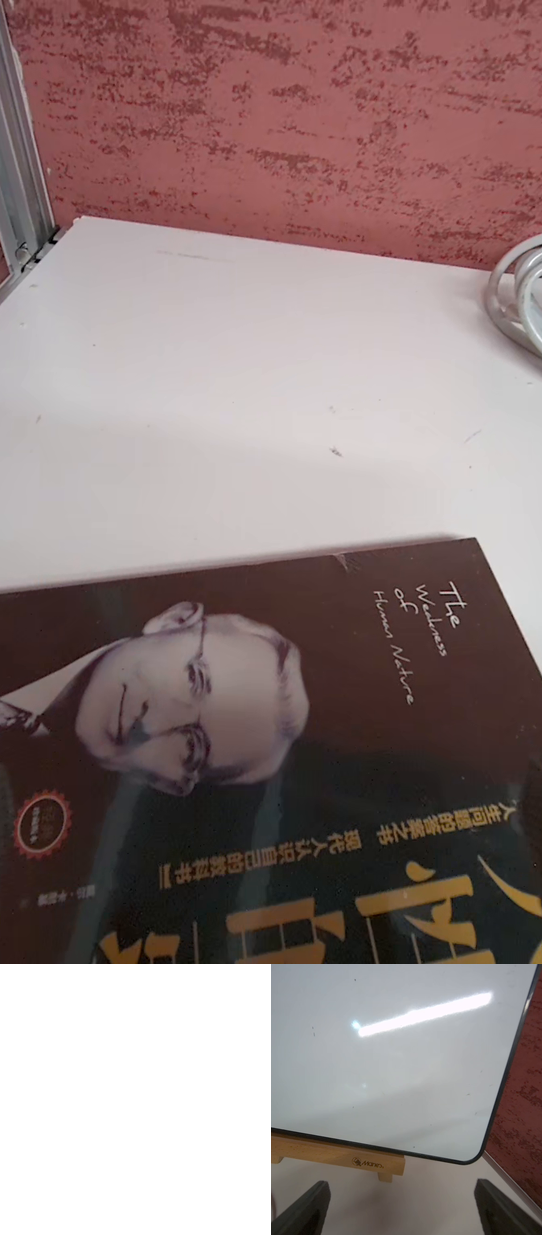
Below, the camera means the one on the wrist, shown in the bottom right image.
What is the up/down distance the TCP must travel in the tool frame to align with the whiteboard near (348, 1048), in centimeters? up 6.0
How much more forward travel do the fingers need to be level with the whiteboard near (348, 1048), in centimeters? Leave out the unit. 11.2
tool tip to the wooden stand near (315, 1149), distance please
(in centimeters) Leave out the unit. 12.7
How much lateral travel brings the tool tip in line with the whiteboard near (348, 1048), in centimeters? left 5.7
